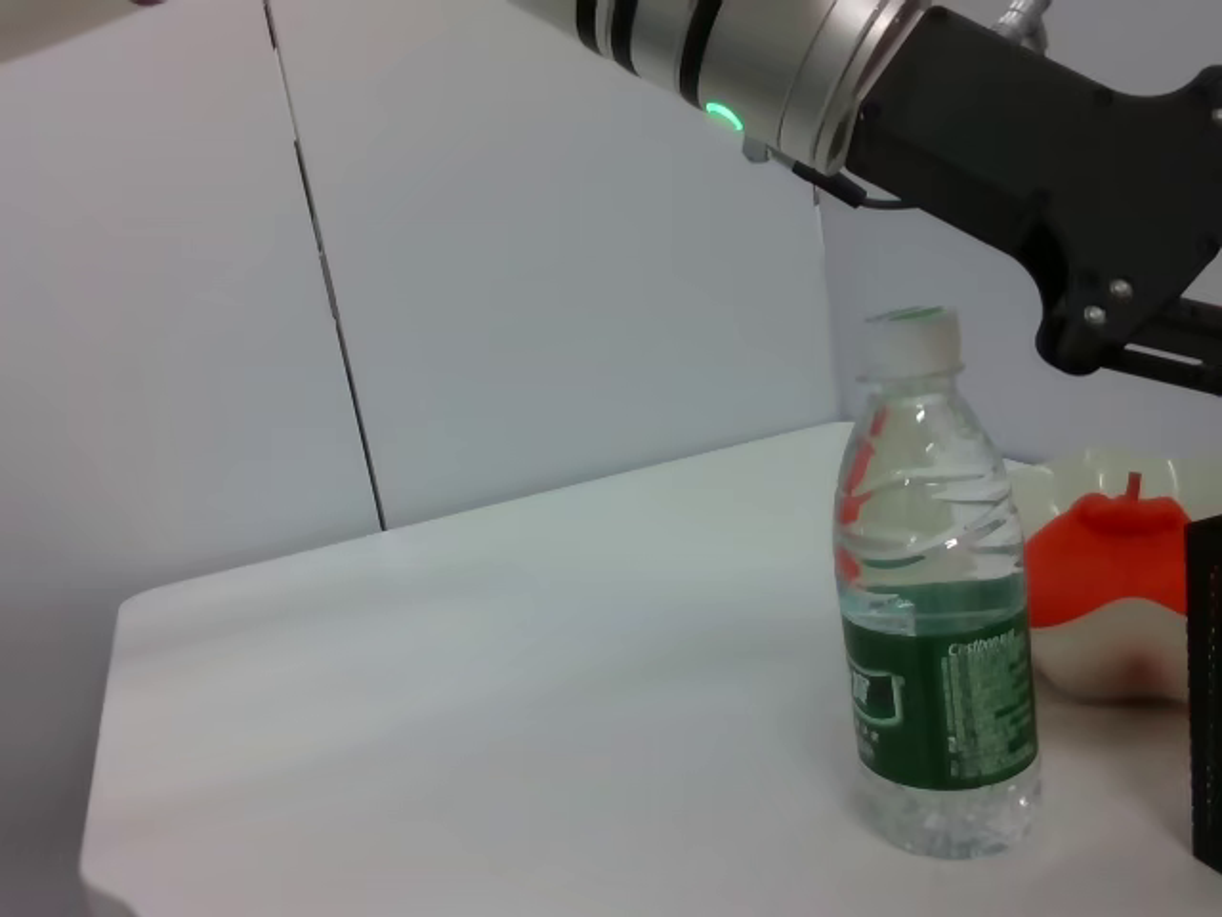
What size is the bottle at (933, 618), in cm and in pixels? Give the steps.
Physical size ≈ 18.2 cm
Opposite edges: (909, 310), (953, 858)
Size in pixels = √((953 - 909)² + (858 - 310)²) = 550 px
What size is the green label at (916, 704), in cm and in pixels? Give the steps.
Physical size ≈ 5.7 cm
Opposite edges: (853, 707), (1031, 700)
Size in pixels = √((1031 - 853)² + (707 - 700)²) = 178 px
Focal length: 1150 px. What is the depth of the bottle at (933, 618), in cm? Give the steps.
Distance = focal length × physical size / size in pixels = 1150 × 18.2 / 550 = 38.1 cm
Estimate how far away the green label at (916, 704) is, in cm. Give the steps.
Distance = focal length × physical size / size in pixels = 1150 × 5.7 / 178 = 36.8 cm
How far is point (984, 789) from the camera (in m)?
0.38
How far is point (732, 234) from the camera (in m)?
0.95
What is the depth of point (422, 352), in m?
0.89
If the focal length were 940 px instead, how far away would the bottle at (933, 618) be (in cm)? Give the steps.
Distance = focal length × physical size / size in pixels = 940 × 18.2 / 550 = 31.1 cm
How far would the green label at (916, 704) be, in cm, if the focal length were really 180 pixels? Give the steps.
Distance = focal length × physical size / size in pixels = 180 × 5.7 / 178 = 5.8 cm
